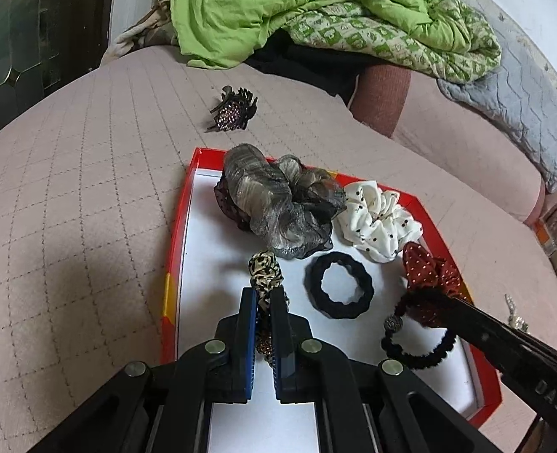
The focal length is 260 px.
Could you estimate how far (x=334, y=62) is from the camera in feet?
1.605

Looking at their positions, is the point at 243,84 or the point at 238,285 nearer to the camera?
the point at 238,285

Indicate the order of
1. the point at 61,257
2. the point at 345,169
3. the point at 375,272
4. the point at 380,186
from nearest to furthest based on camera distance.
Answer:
the point at 61,257 → the point at 375,272 → the point at 380,186 → the point at 345,169

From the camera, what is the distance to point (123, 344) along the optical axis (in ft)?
0.391

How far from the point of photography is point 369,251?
21.7cm

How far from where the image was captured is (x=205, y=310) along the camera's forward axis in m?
0.146

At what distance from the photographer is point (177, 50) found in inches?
17.52

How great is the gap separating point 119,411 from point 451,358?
0.835 ft

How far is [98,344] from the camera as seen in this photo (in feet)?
0.369

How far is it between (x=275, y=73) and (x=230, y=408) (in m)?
0.551

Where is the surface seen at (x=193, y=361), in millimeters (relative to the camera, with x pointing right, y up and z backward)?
(-26, -42, -69)

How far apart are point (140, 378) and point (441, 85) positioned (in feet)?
2.302

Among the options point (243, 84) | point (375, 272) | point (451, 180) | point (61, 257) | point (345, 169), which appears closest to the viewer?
point (61, 257)

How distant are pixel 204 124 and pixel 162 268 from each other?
210 mm

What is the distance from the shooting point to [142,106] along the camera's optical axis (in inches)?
11.44

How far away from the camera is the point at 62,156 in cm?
19.4

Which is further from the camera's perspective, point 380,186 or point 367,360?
point 380,186

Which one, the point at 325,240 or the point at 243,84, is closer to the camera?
the point at 325,240

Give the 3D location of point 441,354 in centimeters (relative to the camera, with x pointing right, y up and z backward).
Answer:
(10.7, -8.1, -12.9)

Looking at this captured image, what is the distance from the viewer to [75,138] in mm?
217

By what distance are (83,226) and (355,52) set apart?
1.925 feet

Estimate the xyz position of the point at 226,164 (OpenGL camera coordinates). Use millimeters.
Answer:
(-30, 36, -145)

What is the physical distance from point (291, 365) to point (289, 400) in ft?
0.037
